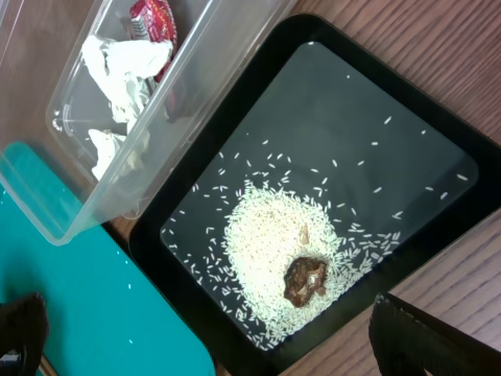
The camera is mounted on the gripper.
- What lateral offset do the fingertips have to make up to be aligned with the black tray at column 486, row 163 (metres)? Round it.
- 0.19 m to the right.
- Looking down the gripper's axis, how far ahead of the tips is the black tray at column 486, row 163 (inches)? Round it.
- Close to 6 in.
